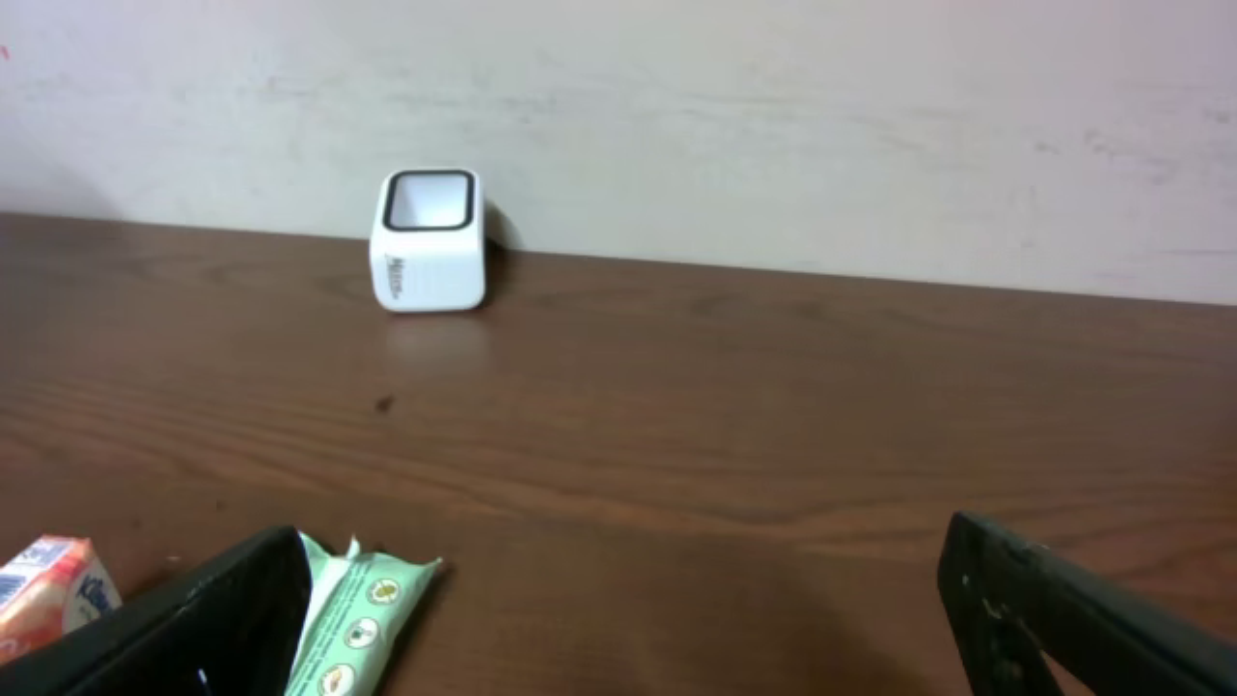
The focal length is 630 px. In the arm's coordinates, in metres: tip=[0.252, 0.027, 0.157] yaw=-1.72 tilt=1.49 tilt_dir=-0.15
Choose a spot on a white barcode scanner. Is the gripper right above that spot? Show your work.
White barcode scanner: pixel (428, 238)
Spot straight below the gripper: below the picture
Gap right in the picture ≈ -0.146 m
Gap up in the picture ≈ 0.399 m
Picture right, in the arm's axes = (cos(yaw), sin(yaw)) = (cos(-1.72), sin(-1.72)) = (-0.149, -0.989)
Picture up, in the arm's axes = (-sin(yaw), cos(yaw)) = (0.989, -0.149)
Move = gap right × picture right + gap up × picture up = -0.146 × (-0.149, -0.989) + 0.399 × (0.989, -0.149) = (0.416, 0.085) m
Goal = tip + move = (0.252, 0.027) + (0.416, 0.085) = (0.668, 0.112) m
Distance to move = √(0.416² + 0.085²) = 0.425 m
Lined up (within 0.02 m)? 0.425 ≥ 0.02, so no
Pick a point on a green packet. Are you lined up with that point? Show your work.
Green packet: pixel (368, 582)
Spot straight below the gripper: below the picture
Gap right in the picture ≈ -0.101 m
Gap up in the picture ≈ 0.110 m
Picture right, in the arm's axes = (cos(yaw), sin(yaw)) = (cos(-1.72), sin(-1.72)) = (-0.149, -0.989)
Picture up, in the arm's axes = (-sin(yaw), cos(yaw)) = (0.989, -0.149)
Move = gap right × picture right + gap up × picture up = -0.101 × (-0.149, -0.989) + 0.110 × (0.989, -0.149) = (0.124, 0.083) m
Goal = tip + move = (0.252, 0.027) + (0.124, 0.083) = (0.376, 0.110) m
Distance to move = √(0.124² + 0.083²) = 0.149 m
Lined up (within 0.02 m)? 0.149 ≥ 0.02, so no
